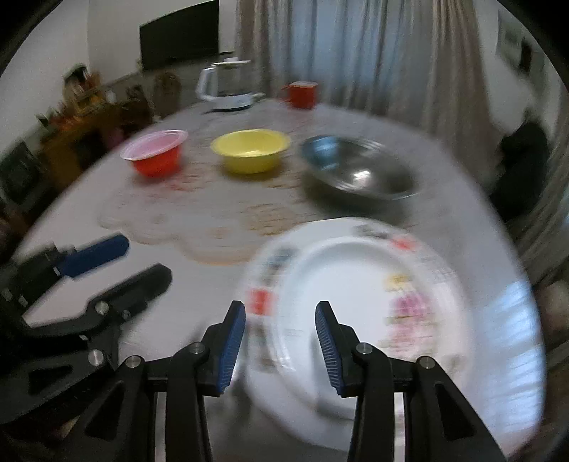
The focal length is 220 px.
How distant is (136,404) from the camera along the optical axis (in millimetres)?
44

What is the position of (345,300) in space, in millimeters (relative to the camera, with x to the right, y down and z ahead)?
(56, 46, 181)

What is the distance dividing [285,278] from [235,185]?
0.671ft

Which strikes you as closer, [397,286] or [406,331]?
[406,331]

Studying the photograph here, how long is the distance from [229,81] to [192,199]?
0.49m

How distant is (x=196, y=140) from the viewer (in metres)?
0.44

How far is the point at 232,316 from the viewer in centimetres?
10.5

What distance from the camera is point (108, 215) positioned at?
0.27 meters

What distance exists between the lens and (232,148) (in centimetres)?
33.7

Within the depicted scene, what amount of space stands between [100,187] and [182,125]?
312 millimetres

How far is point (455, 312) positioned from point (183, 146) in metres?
0.55

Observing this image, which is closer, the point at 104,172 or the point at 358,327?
the point at 358,327

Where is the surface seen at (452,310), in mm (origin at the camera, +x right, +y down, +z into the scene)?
(162, 59, 152)

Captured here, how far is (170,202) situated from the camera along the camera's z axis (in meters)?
0.29

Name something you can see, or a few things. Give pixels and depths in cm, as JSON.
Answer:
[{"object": "white kettle", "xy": [228, 87], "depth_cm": 52.6}]

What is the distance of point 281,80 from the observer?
139.9 centimetres

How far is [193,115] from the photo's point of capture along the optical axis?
585mm

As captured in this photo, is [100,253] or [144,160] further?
[144,160]
